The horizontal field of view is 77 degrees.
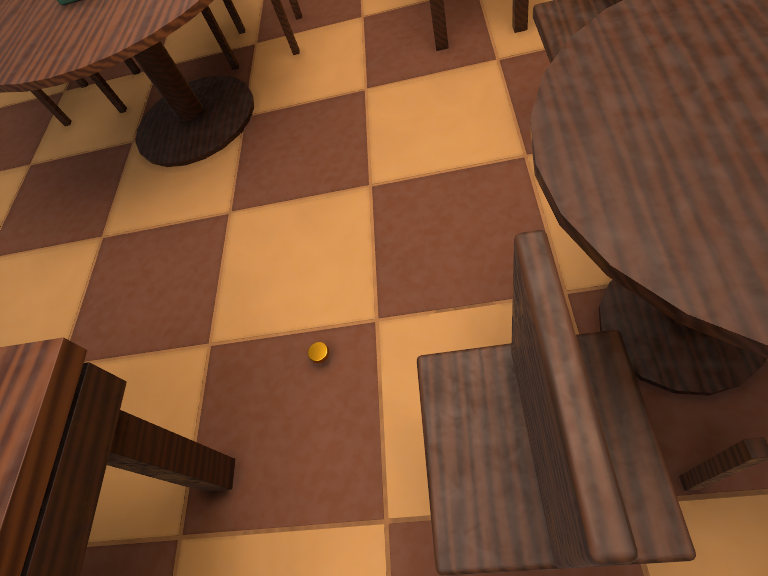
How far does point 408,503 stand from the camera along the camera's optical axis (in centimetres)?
131.8

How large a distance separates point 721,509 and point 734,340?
0.793m

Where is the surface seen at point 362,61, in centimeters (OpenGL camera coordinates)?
(-10.8, 113.3, -239.5)

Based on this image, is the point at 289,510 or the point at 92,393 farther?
the point at 289,510

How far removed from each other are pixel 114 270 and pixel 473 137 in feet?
5.262

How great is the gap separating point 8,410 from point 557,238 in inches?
60.24

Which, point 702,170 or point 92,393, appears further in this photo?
point 92,393

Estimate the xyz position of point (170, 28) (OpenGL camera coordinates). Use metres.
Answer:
(-0.699, 0.850, -1.568)

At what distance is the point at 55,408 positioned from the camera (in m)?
0.822

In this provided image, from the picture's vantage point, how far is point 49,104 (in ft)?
8.416

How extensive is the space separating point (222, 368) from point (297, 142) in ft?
3.586

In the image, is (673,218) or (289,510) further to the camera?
(289,510)

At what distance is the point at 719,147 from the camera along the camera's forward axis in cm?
76.5

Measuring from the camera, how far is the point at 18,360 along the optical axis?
2.808ft

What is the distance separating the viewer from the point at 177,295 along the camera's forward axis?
1879mm

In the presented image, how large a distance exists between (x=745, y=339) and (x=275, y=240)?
1.600 meters

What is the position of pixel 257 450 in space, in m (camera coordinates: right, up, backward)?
(-0.393, -0.505, -1.488)

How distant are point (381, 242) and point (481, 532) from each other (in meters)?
1.134

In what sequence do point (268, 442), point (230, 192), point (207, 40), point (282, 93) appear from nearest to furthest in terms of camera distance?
point (268, 442), point (230, 192), point (282, 93), point (207, 40)

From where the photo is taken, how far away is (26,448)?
2.492ft

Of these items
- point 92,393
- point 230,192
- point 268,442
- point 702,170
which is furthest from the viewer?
point 230,192

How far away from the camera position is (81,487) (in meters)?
0.849

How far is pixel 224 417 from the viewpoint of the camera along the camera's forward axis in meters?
1.569
